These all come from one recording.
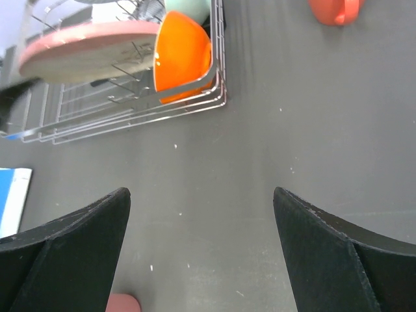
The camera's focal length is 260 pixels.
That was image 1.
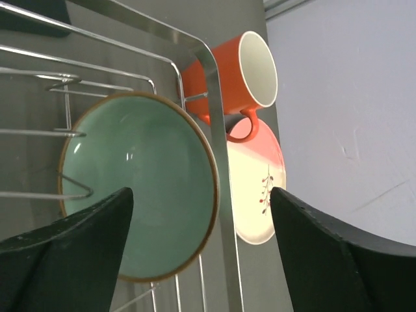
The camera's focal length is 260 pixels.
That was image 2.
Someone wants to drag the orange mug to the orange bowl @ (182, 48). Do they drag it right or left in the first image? left
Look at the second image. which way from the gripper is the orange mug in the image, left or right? right
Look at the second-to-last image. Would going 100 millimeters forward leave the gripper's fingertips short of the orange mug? yes
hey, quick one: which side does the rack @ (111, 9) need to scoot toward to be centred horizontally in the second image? right
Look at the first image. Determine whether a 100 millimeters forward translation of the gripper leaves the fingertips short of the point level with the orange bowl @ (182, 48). yes
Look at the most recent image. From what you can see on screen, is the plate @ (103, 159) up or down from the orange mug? down
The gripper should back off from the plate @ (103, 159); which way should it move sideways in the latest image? right
